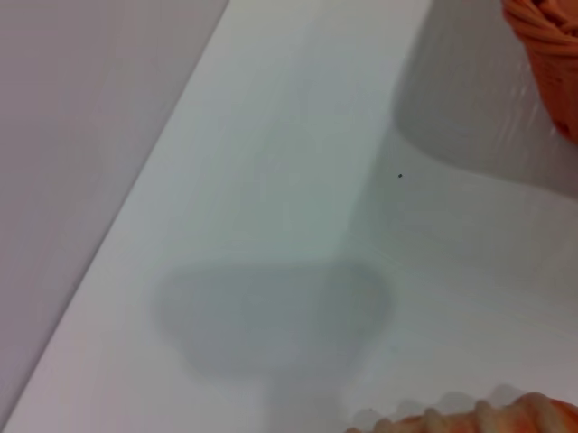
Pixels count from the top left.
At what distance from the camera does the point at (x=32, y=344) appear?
Roughly 264 millimetres from the viewpoint.
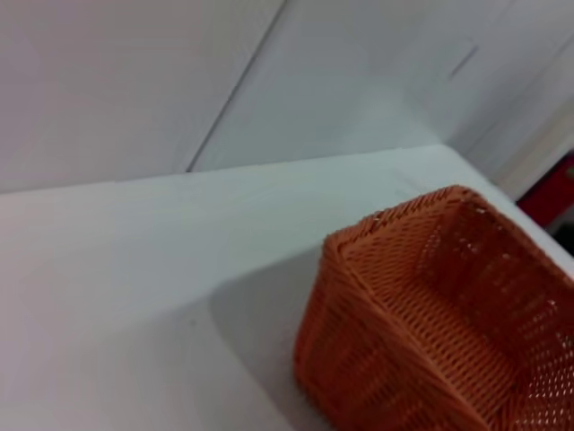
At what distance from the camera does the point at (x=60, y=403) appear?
Roughly 261 millimetres from the viewpoint.
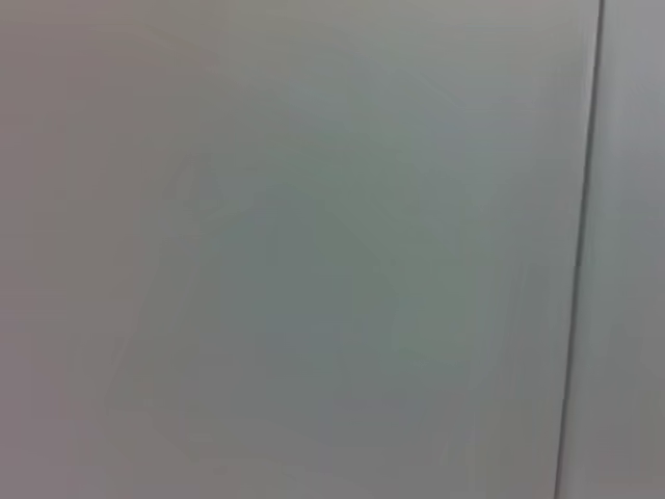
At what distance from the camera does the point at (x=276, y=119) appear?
Roughly 295 millimetres from the viewpoint.
